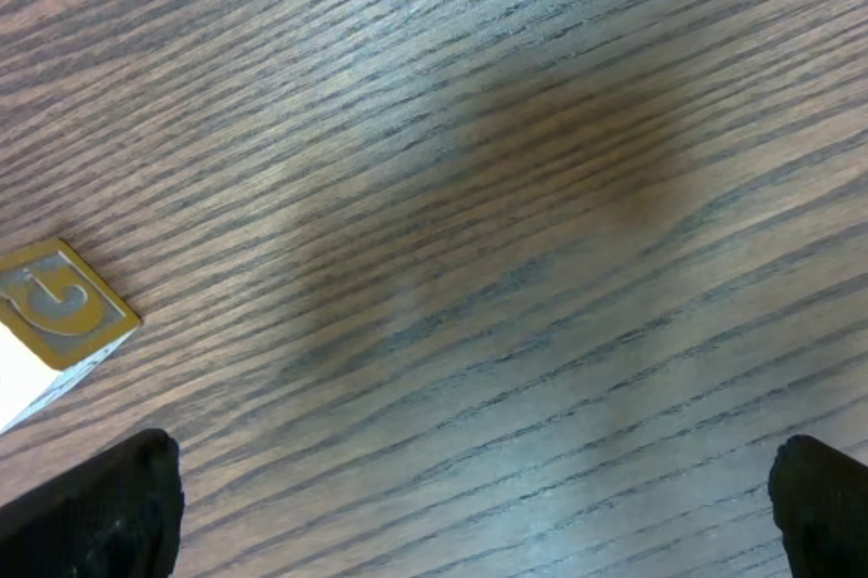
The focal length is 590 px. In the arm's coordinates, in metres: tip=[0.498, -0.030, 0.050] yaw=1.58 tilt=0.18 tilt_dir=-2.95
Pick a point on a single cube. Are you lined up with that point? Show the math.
Single cube: at (22, 340)
Where the gripper would land: (498, 335)
Error right in the image ≈ -0.099 m
Error up in the image ≈ 0.007 m
Image right, in the arm's axes = (cos(yaw), sin(yaw)) = (cos(1.58), sin(1.58)) = (-0.009, 1.000)
Image up, in the arm's axes = (-sin(yaw), cos(yaw)) = (-1.000, -0.009)
Move = error right · image right + error up · image up = -0.099 · (-0.009, 1.000) + 0.007 · (-1.000, -0.009) = (-0.006, -0.099) m
New position = tip + move = (0.498, -0.030) + (-0.006, -0.099) = (0.492, -0.129) m
Length of the move = √((-0.006)² + (-0.099)²) = 0.099 m
Lined up (within 0.02 m)? 0.099 ≥ 0.02, so no
